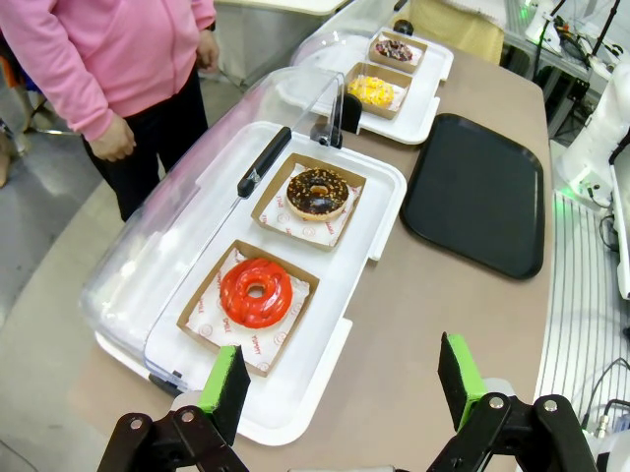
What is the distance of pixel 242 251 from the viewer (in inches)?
18.79

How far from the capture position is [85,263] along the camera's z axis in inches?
56.87

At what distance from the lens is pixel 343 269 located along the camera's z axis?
0.497m

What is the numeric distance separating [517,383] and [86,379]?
0.599 meters

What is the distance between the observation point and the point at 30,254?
1435 mm

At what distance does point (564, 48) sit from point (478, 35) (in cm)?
49.1

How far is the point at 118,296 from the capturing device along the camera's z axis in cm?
27.4

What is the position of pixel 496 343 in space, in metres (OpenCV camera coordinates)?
(0.262, 0.148, 0.455)

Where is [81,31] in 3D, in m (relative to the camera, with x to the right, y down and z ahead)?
(-0.445, -0.399, 0.488)

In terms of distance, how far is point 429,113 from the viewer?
2.195 feet

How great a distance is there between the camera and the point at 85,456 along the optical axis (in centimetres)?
101.9

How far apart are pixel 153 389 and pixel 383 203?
1.427 ft

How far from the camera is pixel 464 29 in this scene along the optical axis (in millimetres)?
1422

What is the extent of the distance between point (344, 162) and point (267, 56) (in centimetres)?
179.3

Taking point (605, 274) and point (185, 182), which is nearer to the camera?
point (185, 182)

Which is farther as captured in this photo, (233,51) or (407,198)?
(233,51)

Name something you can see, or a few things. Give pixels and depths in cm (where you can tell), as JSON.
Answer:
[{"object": "white display tray", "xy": [325, 339], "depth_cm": 44.0}, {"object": "chocolate donut", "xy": [317, 192], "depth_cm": 53.2}, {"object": "red donut", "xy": [255, 292], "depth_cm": 44.7}, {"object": "black tray", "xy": [476, 192], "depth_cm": 59.9}, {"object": "clear lid", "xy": [166, 237]}]

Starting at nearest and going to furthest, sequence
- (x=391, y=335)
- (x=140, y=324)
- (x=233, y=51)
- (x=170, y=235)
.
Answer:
(x=140, y=324) → (x=170, y=235) → (x=391, y=335) → (x=233, y=51)
